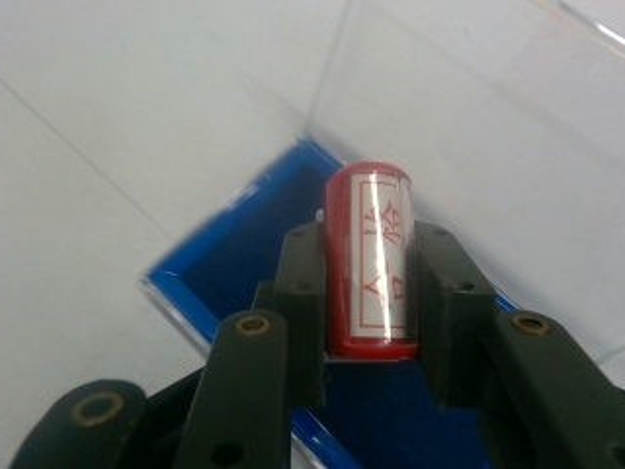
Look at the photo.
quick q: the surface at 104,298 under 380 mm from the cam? Yes.
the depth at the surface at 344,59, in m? Its depth is about 0.211 m.
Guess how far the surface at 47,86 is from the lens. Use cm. I'd estimate 20.4 cm.
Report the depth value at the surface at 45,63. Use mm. Looks like 209 mm.
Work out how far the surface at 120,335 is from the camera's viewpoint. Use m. 0.162 m or so.
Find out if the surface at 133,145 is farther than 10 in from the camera No.
